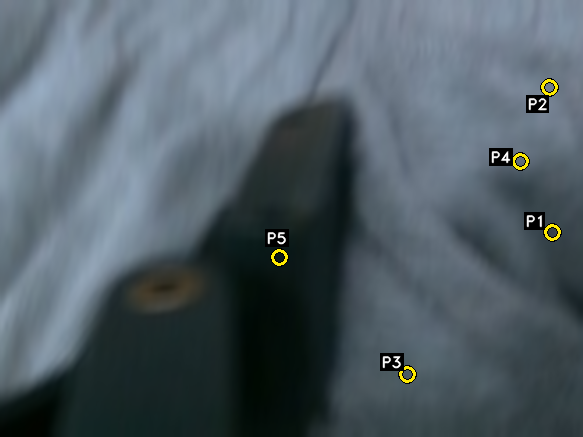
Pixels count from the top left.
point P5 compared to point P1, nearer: point P5
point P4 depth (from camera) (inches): 3.8
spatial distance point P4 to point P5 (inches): 1.6
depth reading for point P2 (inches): 4.1
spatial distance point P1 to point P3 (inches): 1.0
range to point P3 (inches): 3.7
